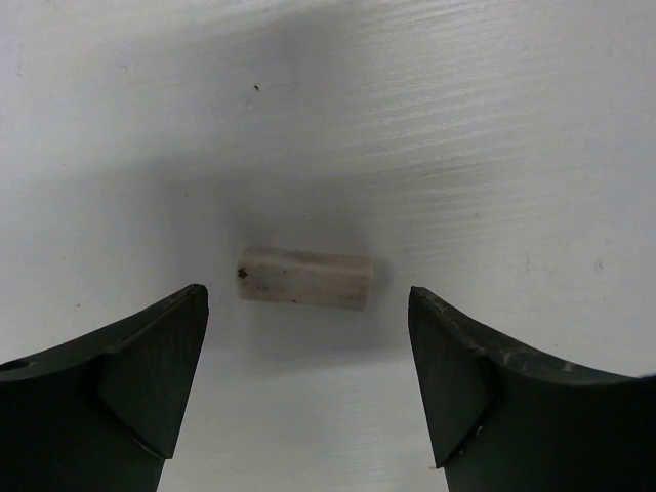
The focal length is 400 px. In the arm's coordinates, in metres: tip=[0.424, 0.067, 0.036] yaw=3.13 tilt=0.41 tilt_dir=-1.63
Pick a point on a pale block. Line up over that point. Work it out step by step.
Pale block: at (304, 278)
Going straight down, the gripper lands at: (306, 278)
Error right in the image ≈ -0.001 m
Error up in the image ≈ 0.000 m
Image right, in the arm's axes = (cos(yaw), sin(yaw)) = (cos(3.13), sin(3.13)) = (-1.000, 0.012)
Image up, in the arm's axes = (-sin(yaw), cos(yaw)) = (-0.012, -1.000)
Move = error right × image right + error up × image up = -0.001 × (-1.000, 0.012) + 0.000 × (-0.012, -1.000) = (0.001, 0.000) m
New position = tip + move = (0.424, 0.067) + (0.001, 0.000) = (0.425, 0.067) m
Length of the move = √(0.001² + 0.000²) = 0.001 m
Already lined up (within 0.02 m)? 0.001 < 0.02, so yes
